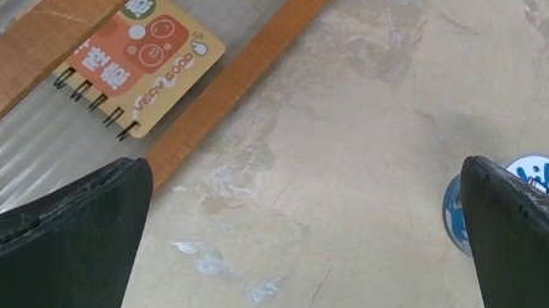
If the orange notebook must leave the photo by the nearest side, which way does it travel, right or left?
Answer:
left
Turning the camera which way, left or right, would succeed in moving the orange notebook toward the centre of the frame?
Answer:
left
